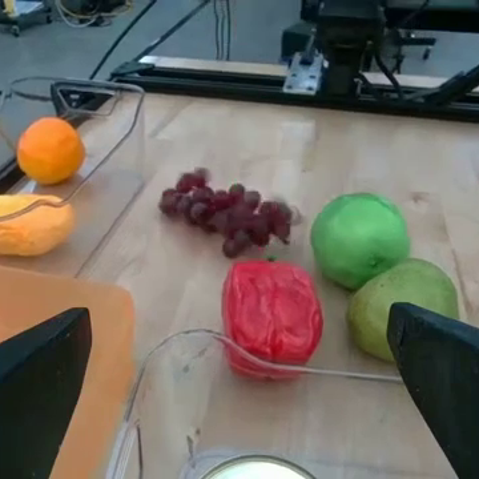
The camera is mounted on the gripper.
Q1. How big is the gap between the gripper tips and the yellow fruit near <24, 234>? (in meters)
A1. I'd put it at 0.312 meters.

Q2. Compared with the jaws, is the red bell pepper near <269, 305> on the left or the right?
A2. I'd say right.

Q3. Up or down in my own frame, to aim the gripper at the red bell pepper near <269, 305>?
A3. The gripper should go down.

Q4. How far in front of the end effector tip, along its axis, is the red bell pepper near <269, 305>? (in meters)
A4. 0.158 meters more.

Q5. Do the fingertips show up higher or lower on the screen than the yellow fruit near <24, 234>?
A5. In the image, the fingertips appear lower than the yellow fruit near <24, 234>.

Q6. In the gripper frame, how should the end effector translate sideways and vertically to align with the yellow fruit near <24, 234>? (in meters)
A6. Move 0.162 meters left and 0.065 meters down.

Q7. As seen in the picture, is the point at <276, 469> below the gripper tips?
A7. Yes.

